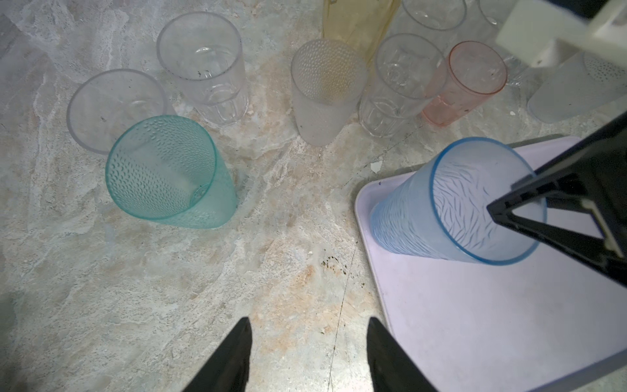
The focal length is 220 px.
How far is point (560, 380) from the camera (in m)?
0.254
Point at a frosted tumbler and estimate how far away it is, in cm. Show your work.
Location: (432, 219)
Edges: (451, 259), (464, 138)
Apparent size = √((464 - 451)² + (259 - 138)²) = 122 px
Physical size ≈ 8.0 cm
Depth = focal length × physical size / apparent size = 220 × 8.0 / 122 = 14.4 cm
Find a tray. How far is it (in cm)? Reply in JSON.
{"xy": [523, 325], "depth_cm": 26.6}
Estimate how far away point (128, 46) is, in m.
0.322
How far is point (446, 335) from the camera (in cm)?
25.8
